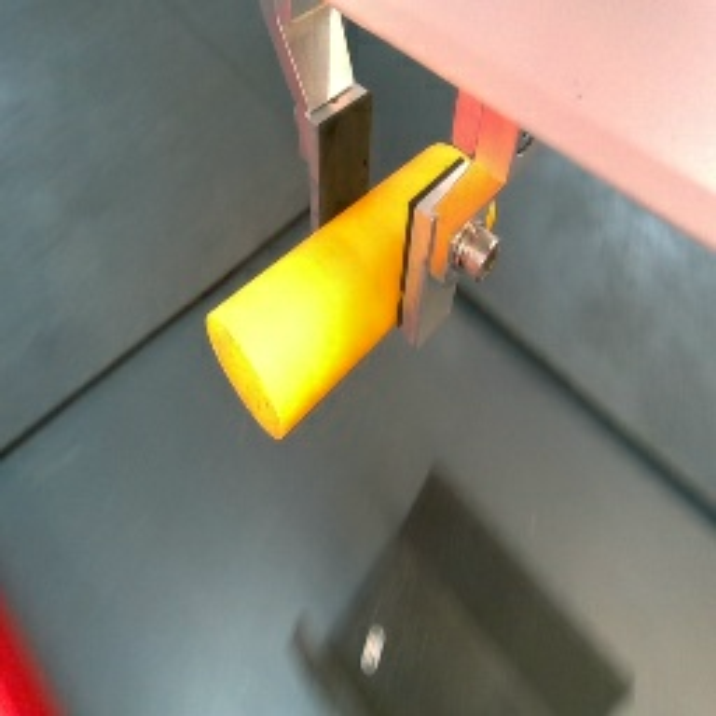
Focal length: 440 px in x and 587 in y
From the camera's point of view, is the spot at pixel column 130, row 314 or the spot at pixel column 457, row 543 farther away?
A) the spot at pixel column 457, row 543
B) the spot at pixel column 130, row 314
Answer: B
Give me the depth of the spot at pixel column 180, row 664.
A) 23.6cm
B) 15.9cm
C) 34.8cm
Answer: A
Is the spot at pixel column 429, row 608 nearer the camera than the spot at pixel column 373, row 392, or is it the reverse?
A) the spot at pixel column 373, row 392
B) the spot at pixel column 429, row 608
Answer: B
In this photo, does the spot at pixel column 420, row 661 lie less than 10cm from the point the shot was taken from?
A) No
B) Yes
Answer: A
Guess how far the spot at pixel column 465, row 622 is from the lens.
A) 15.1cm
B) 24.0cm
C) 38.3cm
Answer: B
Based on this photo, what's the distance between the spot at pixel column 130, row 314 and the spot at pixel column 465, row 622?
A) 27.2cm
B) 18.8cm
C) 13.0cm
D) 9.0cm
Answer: A
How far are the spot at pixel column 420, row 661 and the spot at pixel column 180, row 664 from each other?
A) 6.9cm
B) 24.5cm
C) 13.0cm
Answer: C
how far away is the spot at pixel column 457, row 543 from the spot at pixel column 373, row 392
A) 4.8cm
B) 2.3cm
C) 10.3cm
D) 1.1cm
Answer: C
